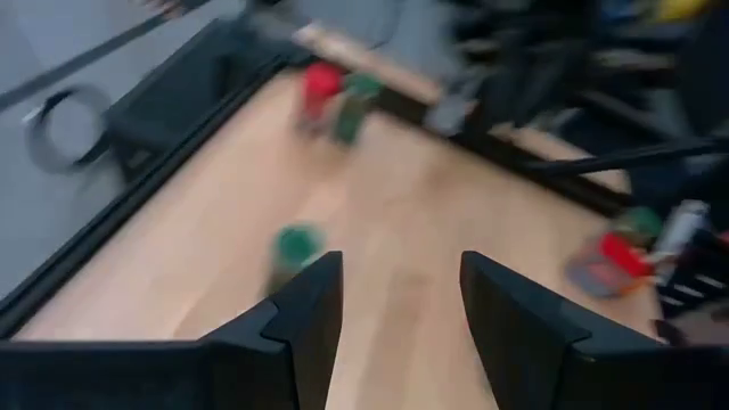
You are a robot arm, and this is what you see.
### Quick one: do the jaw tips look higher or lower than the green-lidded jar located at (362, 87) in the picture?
lower

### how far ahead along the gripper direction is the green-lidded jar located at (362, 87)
17.1 in

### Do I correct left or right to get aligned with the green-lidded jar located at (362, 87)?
left

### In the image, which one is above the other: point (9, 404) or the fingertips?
the fingertips

